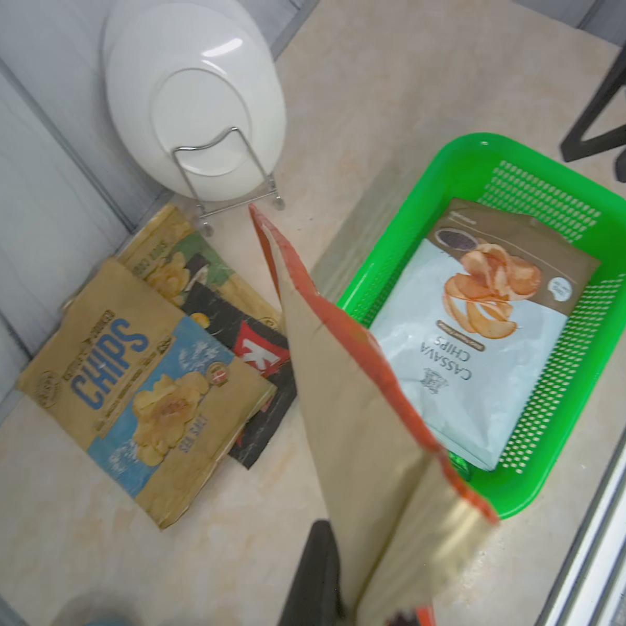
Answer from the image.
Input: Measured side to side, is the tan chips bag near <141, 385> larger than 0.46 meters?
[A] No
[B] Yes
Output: [A] No
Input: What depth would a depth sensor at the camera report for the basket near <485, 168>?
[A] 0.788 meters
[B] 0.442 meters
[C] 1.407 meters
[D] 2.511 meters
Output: [B] 0.442 meters
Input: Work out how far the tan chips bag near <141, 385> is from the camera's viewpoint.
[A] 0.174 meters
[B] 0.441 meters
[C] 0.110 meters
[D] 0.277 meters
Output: [B] 0.441 meters
